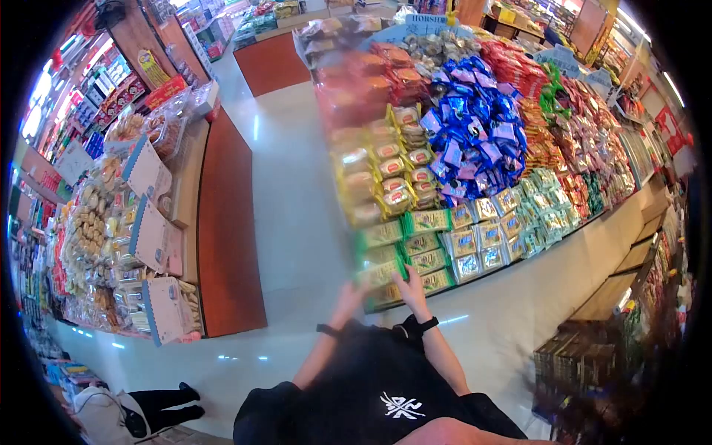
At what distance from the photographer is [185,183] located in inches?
34.08

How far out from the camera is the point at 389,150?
57.9 cm

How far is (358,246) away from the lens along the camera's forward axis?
69.2 centimetres

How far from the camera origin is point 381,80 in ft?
1.750

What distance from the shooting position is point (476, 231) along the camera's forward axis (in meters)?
0.645

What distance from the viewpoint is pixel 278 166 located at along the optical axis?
74.20 inches

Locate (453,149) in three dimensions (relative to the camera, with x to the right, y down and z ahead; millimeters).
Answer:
(260, -197, 548)

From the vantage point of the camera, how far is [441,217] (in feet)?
2.059

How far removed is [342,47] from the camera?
1.861 feet

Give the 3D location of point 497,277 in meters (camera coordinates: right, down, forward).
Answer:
(0.970, 0.373, 1.309)

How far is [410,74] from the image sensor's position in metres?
0.517
